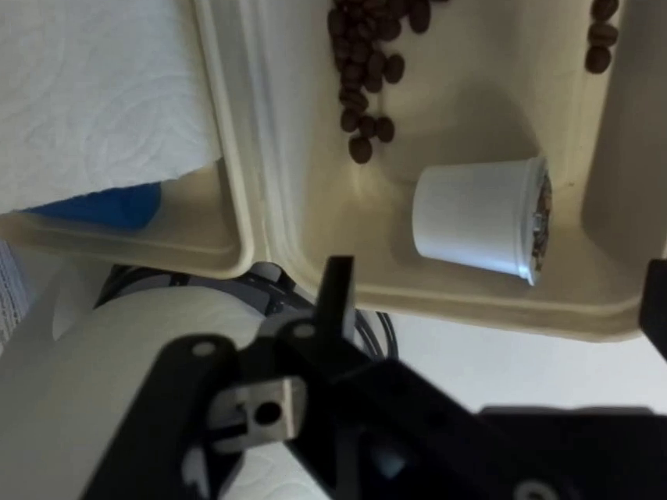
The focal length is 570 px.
distance from camera to the K-cup:
0.207 m
distance from camera to the container:
0.221 m
distance from camera to the white towel sheet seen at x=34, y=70:
0.173 m
true width of the K-cup:
0.050 m
dist the K-cup seen at x=470, y=216 to the white towel sheet:
0.147 m
